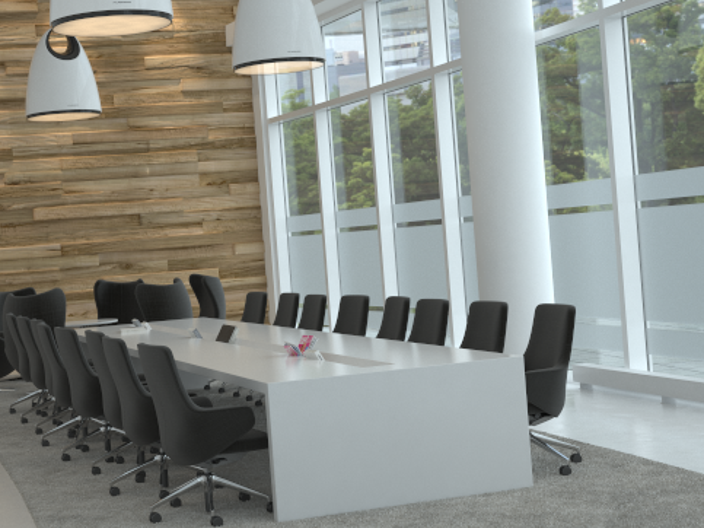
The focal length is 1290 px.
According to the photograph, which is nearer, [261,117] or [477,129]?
[477,129]

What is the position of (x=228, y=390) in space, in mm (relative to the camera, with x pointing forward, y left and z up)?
(12980, 1249, -1270)

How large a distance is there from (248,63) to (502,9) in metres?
2.30

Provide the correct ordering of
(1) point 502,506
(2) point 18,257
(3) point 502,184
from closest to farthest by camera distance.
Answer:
1. (1) point 502,506
2. (3) point 502,184
3. (2) point 18,257

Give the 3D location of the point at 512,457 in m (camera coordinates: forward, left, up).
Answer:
(7.28, -0.88, -1.07)

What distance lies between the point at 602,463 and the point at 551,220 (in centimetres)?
475

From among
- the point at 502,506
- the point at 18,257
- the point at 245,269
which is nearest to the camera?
the point at 502,506

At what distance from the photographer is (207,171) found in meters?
18.2

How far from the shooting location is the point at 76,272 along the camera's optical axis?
57.6 feet

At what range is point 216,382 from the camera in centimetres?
1373

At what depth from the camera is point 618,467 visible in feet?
25.4

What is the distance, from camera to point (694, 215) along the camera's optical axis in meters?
10.4

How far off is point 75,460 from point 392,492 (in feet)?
10.1

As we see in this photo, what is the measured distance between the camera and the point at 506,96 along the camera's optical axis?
37.8 feet

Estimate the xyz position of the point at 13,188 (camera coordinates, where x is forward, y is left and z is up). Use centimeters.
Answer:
(1723, 460, 102)

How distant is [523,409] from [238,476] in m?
1.93

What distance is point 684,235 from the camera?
1052 cm

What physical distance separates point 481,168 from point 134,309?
20.2 feet

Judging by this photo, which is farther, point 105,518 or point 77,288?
point 77,288

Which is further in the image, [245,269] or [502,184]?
[245,269]

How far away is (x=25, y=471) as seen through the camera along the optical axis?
877 cm

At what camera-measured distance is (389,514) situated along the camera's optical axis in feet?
22.4

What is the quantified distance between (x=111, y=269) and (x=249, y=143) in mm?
2682
